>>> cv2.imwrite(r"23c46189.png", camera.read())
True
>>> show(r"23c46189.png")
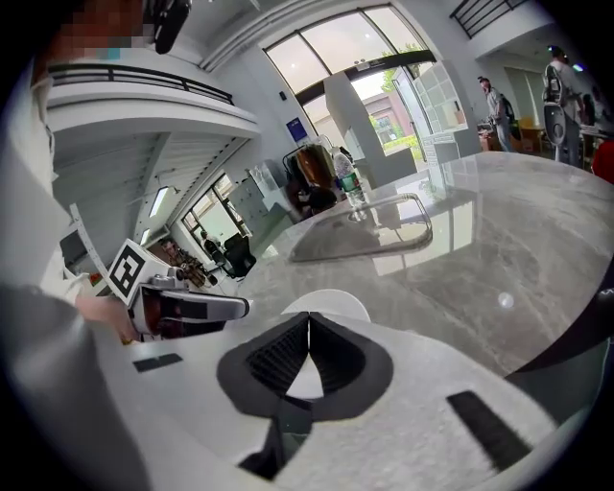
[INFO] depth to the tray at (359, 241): 32.5 centimetres
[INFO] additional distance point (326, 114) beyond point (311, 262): 231.6 centimetres
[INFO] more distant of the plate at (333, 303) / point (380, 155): point (380, 155)
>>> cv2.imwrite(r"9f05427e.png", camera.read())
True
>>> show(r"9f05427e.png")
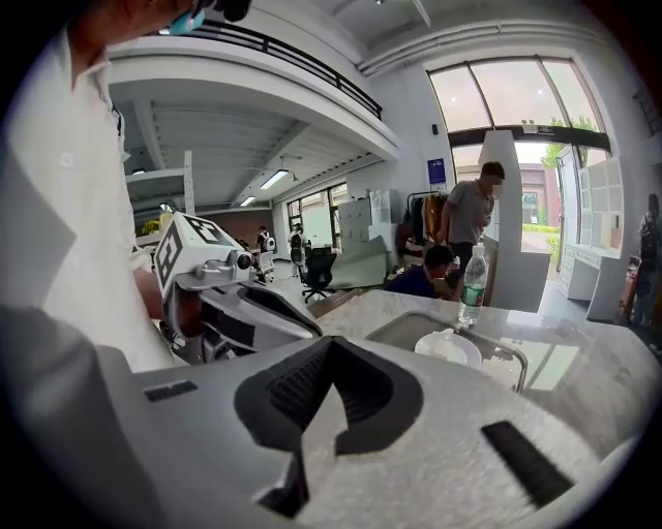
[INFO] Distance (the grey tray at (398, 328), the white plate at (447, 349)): 14.9 centimetres
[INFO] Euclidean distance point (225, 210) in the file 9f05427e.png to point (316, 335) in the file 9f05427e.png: 605.7 centimetres
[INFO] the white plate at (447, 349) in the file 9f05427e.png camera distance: 29.9 centimetres
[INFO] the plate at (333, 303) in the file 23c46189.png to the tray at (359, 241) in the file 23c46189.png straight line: 17.0 centimetres
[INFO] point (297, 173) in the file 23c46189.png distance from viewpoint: 270.5 centimetres
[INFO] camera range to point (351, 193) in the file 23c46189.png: 50.3 centimetres
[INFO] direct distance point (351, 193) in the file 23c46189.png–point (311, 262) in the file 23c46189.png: 30.8 centimetres
